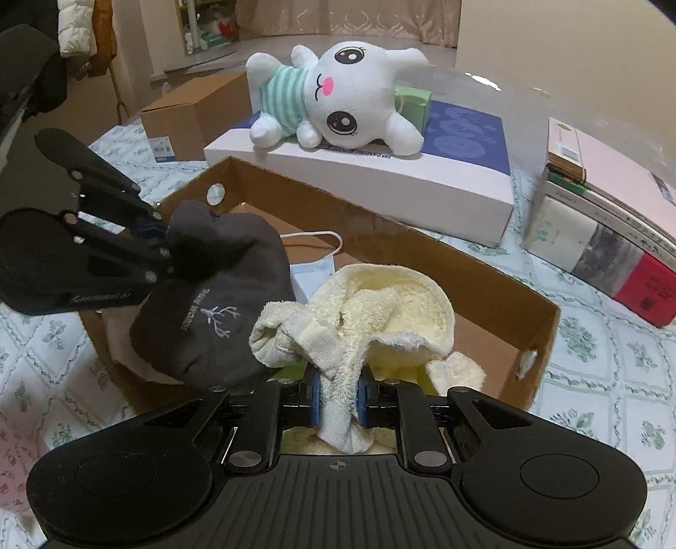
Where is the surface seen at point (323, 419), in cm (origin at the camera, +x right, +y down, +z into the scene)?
(-0.5, 4.7, 11.1)

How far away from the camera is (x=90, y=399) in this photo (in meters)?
0.208

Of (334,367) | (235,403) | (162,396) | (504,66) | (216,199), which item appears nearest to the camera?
(235,403)

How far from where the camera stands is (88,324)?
0.185 m

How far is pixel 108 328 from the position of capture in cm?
19.1

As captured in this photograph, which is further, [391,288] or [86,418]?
[86,418]

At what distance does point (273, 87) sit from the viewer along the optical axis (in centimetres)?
28.2

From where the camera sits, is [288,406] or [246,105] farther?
[246,105]

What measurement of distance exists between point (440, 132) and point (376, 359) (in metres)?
0.327

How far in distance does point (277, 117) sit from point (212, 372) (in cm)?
26.7

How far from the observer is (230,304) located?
192 mm

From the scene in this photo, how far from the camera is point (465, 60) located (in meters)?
0.780

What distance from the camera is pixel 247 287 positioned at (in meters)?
0.199

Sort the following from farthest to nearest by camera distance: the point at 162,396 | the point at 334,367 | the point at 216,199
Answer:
the point at 216,199 > the point at 162,396 > the point at 334,367

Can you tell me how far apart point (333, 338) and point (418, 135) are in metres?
0.250

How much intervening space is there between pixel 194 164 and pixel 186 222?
32.5 centimetres

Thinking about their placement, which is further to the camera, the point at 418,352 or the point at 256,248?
the point at 256,248

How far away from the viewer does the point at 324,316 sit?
12.6 centimetres

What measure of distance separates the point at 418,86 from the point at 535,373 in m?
0.714

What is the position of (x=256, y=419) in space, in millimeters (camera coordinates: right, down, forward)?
(-20, 31, 72)

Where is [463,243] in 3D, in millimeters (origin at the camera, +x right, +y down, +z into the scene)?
(127, -50, 299)

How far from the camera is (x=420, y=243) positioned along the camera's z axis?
0.735 ft

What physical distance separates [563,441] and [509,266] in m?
0.250
